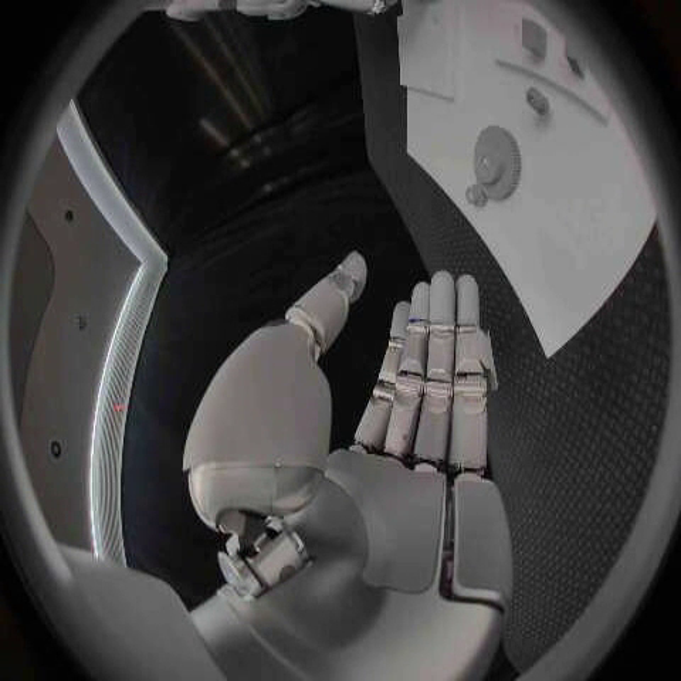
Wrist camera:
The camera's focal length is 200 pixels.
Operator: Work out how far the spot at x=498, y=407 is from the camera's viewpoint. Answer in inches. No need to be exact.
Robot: Approximately 9 in.
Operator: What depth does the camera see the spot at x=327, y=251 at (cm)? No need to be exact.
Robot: Approximately 89 cm.
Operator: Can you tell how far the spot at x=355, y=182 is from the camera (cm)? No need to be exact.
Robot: Approximately 110 cm.
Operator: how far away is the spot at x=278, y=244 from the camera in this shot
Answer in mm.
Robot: Approximately 972 mm.
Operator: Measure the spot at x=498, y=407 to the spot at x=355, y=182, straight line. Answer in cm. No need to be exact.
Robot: Approximately 128 cm.
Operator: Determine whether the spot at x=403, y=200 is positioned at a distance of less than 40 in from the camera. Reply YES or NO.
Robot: YES.
